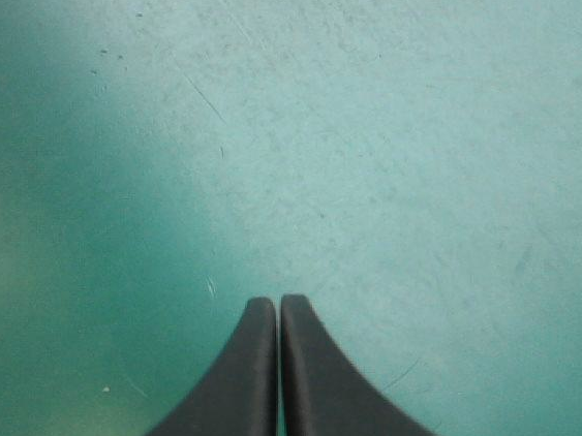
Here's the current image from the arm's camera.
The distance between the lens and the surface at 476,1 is 274mm.
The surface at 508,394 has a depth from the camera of 221mm.
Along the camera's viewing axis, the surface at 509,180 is 246mm out.
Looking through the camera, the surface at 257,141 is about 259mm away.
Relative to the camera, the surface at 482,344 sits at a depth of 227mm.
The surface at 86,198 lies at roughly 254mm from the camera.
